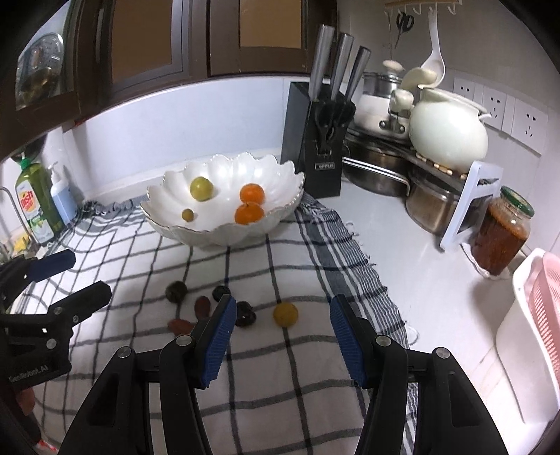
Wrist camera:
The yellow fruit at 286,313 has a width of three centimetres.
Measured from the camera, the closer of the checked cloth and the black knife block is the checked cloth.
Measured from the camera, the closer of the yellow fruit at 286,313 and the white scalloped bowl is the yellow fruit.
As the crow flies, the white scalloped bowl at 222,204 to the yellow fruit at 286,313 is twenty-six centimetres.
